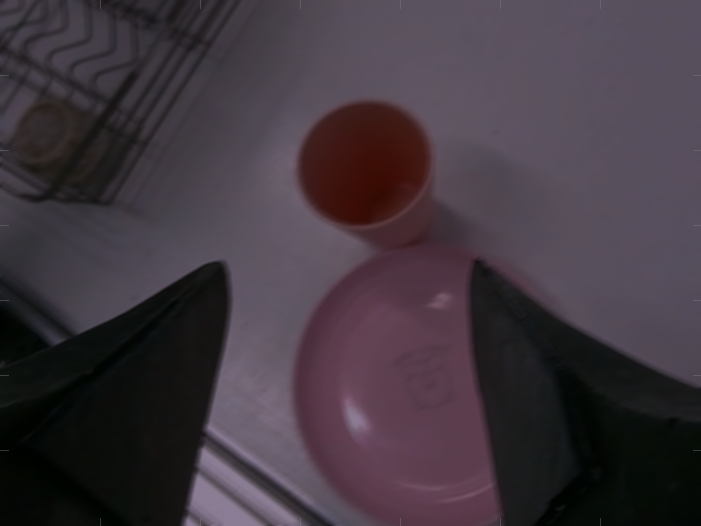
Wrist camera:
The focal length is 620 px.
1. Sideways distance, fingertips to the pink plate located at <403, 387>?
right 32 millimeters
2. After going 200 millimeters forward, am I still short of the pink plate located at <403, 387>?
no
